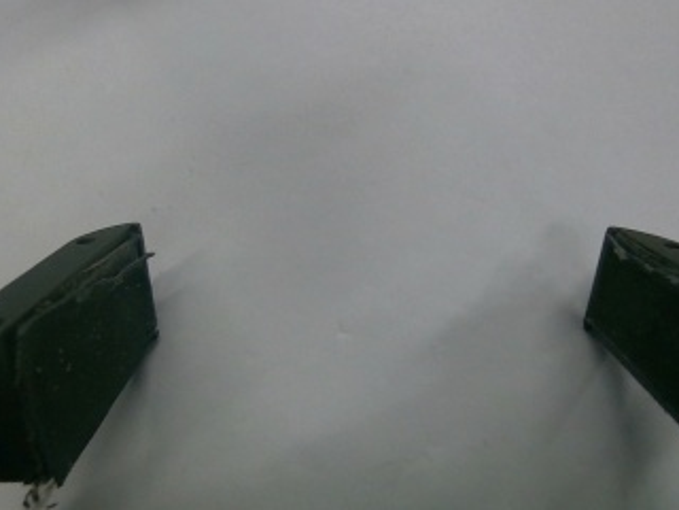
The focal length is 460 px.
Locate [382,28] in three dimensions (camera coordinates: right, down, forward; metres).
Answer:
(0.013, -0.066, 0.133)

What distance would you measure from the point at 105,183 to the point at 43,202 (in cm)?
1.5

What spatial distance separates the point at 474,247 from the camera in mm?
105

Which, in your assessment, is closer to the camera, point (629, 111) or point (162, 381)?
point (162, 381)

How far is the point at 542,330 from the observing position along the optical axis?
98 mm

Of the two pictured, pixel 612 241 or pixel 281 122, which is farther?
pixel 281 122

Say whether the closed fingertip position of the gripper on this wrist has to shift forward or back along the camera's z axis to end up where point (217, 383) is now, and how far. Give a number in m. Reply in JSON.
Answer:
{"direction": "back", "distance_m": 0.019}

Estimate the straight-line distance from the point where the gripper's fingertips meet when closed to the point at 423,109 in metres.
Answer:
0.043

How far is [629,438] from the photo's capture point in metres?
0.089

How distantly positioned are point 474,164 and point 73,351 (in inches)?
3.71

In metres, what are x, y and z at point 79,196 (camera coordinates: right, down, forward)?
(-0.062, -0.014, 0.109)

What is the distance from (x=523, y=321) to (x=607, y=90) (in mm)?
74

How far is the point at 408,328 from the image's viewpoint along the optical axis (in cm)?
9.7

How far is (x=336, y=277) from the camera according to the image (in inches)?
4.01

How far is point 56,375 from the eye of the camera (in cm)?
6.2

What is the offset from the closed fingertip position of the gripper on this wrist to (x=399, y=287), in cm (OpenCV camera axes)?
(0.3, 0.5, -1.1)

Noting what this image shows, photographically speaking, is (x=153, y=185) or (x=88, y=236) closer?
(x=88, y=236)

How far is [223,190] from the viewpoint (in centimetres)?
11.0

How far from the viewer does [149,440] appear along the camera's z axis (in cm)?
8.8

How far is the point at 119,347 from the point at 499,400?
7.1 cm

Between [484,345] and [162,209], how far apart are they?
7.9cm

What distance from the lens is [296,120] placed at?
0.119m

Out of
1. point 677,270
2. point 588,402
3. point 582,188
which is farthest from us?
point 582,188

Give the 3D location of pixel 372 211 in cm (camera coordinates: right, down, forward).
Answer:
(0.8, -1.0, 10.9)

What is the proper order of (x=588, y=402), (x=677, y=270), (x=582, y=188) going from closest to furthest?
(x=677, y=270) < (x=588, y=402) < (x=582, y=188)

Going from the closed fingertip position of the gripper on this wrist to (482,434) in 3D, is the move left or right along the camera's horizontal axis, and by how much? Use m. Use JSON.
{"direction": "right", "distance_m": 0.018}

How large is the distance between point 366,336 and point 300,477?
1.16 inches
